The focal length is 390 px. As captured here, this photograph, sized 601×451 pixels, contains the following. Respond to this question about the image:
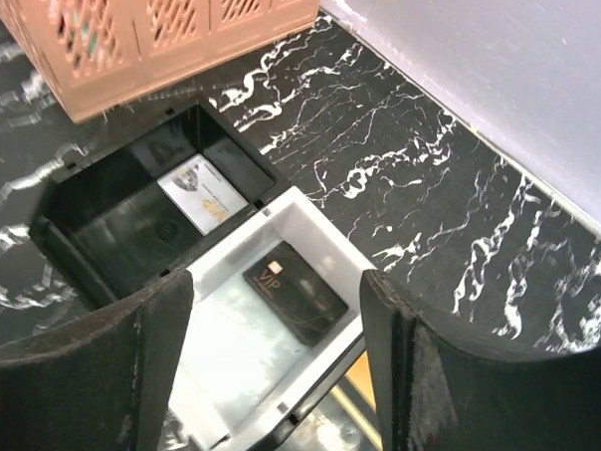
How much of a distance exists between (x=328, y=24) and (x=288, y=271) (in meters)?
0.358

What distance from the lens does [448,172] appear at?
467 mm

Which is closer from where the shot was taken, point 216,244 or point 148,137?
point 216,244

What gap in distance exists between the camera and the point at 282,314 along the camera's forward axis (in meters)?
0.352

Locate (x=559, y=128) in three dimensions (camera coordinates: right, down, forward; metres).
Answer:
(0.303, -0.113, 0.457)

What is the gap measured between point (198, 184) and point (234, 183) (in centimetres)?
3.6

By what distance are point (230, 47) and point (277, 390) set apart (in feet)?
1.229

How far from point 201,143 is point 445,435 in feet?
1.158

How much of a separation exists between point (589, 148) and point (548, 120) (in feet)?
0.178

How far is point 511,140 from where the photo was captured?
19.73 inches

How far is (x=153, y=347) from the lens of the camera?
0.335 ft

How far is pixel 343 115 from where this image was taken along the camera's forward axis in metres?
0.470

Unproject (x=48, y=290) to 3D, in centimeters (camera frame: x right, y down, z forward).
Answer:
(-21.4, 5.5, 32.6)

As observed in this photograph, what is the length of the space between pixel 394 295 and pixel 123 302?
0.074 meters

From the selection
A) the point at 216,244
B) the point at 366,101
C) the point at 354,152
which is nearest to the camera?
the point at 216,244

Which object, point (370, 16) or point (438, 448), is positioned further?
point (370, 16)

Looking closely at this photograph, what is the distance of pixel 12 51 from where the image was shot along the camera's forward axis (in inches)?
16.27

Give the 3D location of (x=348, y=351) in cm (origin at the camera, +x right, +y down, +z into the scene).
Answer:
(3.6, 9.5, 29.4)

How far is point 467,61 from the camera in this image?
0.480 m

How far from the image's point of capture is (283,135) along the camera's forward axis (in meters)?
0.440

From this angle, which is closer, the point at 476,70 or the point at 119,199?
the point at 119,199

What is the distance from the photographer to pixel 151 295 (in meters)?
0.108

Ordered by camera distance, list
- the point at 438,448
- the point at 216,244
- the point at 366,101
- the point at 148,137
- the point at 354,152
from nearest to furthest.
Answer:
the point at 438,448, the point at 216,244, the point at 148,137, the point at 354,152, the point at 366,101
